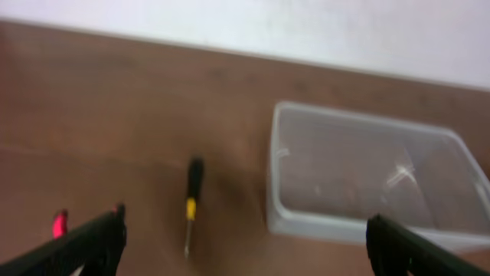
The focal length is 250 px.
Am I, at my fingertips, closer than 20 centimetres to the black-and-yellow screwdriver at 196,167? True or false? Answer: False.
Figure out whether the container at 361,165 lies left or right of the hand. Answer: Right.
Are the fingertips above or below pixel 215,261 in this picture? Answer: Above.
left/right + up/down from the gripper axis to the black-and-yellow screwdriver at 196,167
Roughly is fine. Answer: Left: 0.08 metres, down: 0.15 metres.
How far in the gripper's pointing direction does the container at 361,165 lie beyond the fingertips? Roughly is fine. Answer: 0.32 metres.
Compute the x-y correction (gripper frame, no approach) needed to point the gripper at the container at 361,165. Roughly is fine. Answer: Right: 0.21 metres, down: 0.18 metres.
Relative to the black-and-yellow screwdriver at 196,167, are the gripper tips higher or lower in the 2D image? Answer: Lower.
